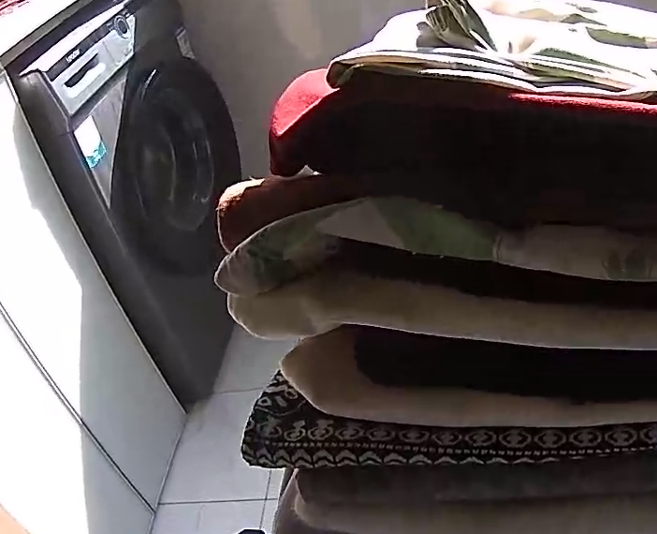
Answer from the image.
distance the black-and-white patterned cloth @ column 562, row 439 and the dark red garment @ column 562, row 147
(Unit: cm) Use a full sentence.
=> Taking depth into account, the black-and-white patterned cloth @ column 562, row 439 and the dark red garment @ column 562, row 147 are 18.9 cm apart.
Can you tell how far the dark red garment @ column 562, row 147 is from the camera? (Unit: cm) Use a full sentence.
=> The dark red garment @ column 562, row 147 is at a depth of 40.7 cm.
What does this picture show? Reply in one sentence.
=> A tall stack of folded fabrics stands in a sunlit room with a tiled floor, with a dark front-loading washing machine behind it.
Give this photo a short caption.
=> Folded laundry near a washing machine
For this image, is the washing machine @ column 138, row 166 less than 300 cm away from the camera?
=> Yes
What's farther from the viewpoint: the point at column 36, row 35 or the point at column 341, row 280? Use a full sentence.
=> Comparing how far the point at column 36, row 35 and the point at column 341, row 280 are from the camera, the farther is the point at column 36, row 35.
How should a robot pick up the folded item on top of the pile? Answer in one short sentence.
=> Support it from underneath and lift it gently so it stays folded and the pile doesn't topple.
